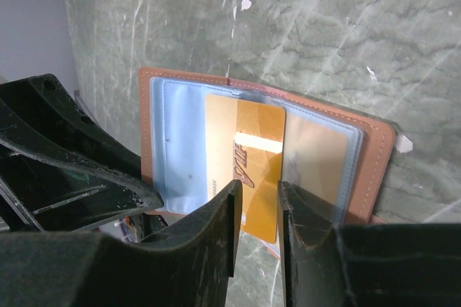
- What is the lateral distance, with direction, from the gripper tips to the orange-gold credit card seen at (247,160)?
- left by 0.3 inches
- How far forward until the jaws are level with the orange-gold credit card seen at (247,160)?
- 0.7 inches
